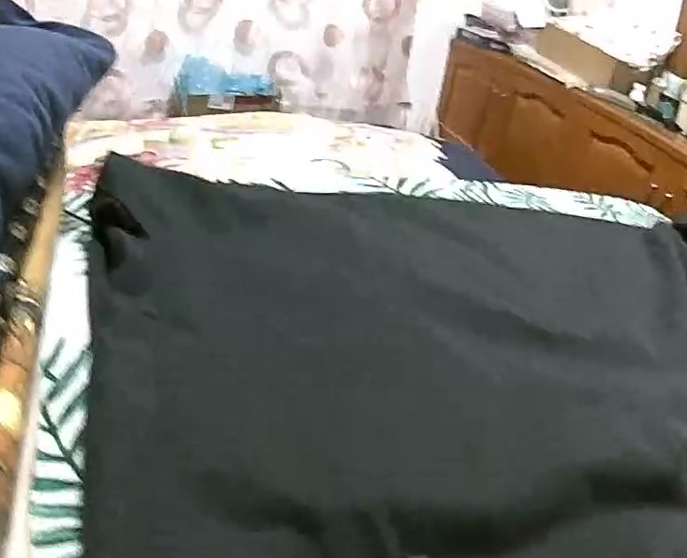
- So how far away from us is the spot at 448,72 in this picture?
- About 2.17 m
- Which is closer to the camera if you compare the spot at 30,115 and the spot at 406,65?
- The spot at 30,115
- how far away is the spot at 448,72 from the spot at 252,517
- About 2.26 m
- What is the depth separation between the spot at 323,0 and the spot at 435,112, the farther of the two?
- About 0.40 m
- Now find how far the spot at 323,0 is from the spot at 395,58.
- About 0.34 m
